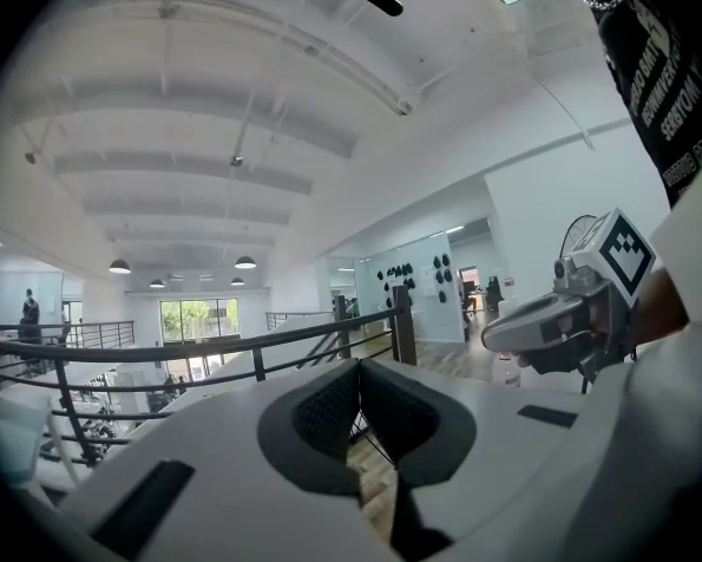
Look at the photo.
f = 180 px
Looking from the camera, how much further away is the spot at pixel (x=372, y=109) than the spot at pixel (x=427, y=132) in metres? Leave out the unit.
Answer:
0.27
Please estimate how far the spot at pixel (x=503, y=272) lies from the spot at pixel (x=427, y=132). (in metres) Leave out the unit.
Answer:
2.17
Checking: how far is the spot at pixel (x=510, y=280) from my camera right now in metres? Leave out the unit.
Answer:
1.96
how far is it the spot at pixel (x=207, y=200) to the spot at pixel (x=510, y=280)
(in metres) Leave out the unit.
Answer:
6.13
